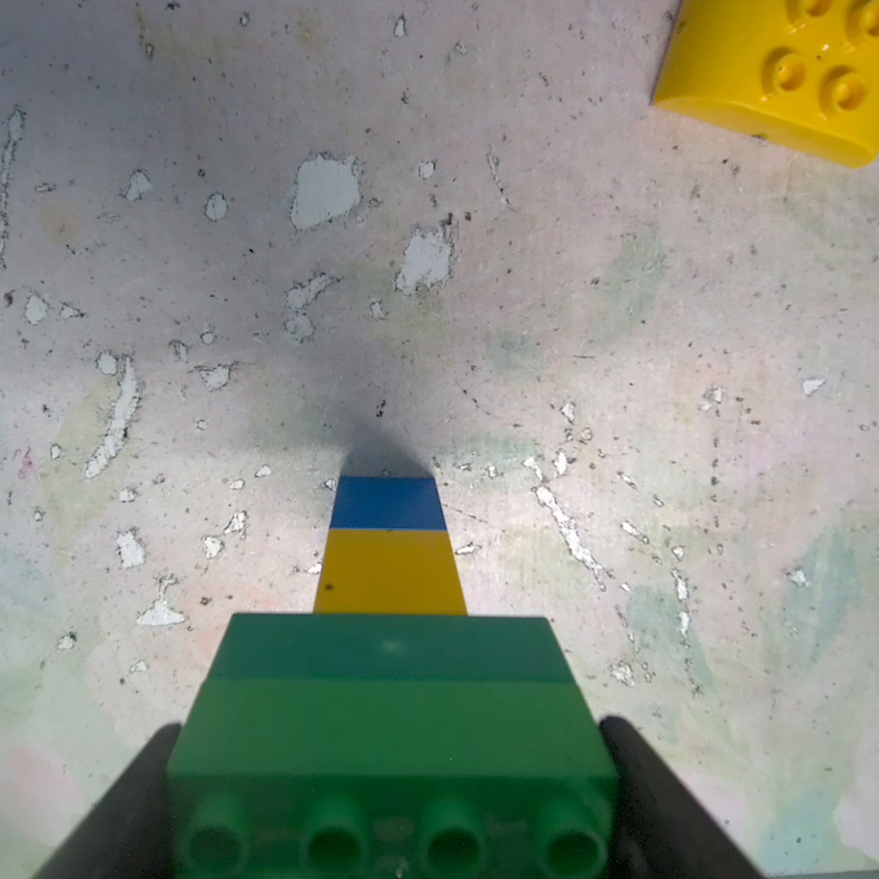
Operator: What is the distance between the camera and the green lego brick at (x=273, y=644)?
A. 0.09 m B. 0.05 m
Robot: A
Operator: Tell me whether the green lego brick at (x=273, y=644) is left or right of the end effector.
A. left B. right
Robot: A
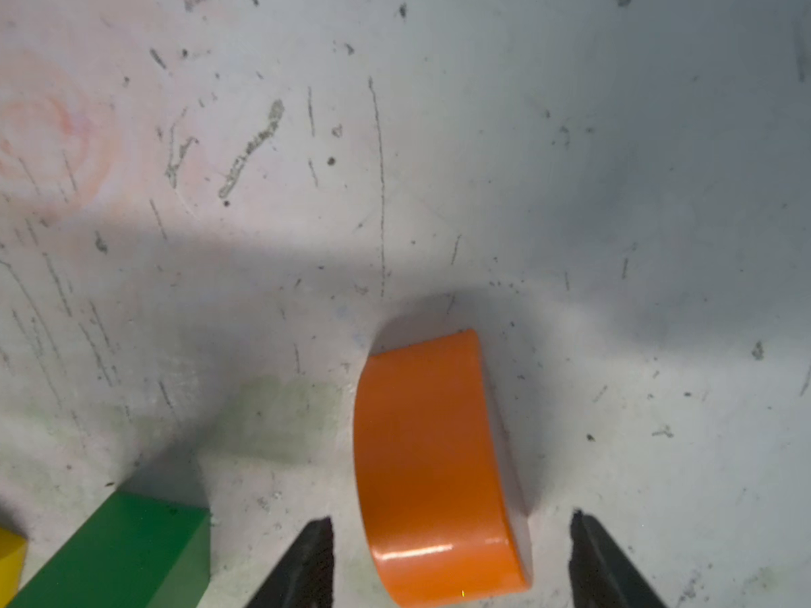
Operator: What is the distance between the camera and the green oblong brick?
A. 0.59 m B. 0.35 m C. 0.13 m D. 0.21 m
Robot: C
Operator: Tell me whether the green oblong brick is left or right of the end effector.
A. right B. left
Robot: B
